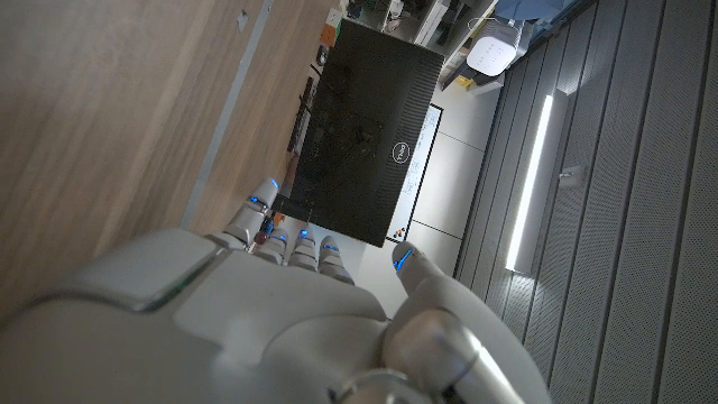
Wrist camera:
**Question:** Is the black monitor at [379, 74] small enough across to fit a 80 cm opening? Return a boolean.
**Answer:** True

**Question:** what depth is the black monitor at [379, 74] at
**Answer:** 77.8 cm.

